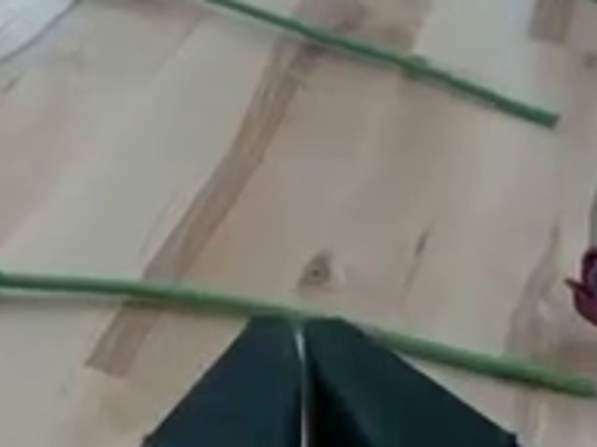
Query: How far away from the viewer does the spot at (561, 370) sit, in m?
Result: roughly 0.303 m
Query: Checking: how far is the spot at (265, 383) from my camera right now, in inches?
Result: roughly 3.4 in
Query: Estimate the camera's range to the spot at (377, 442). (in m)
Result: roughly 0.077 m
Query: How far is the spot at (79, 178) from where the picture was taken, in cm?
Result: roughly 33.7 cm
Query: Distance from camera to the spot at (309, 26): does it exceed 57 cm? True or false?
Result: false
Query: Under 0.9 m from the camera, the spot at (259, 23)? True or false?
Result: true
